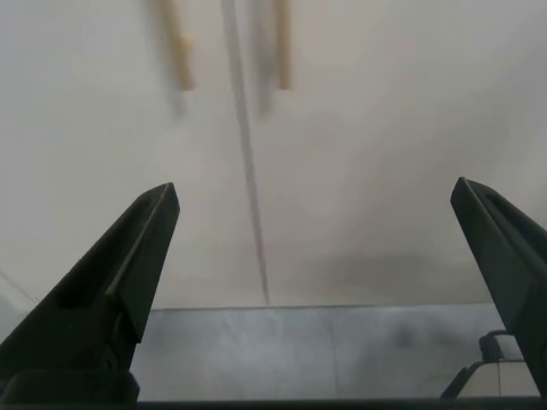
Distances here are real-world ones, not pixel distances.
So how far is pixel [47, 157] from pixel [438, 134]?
39.9 centimeters

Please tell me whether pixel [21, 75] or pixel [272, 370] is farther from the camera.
Pixel [272, 370]

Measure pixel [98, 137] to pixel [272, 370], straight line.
57.0 centimeters

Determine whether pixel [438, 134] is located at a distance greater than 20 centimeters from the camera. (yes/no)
Yes

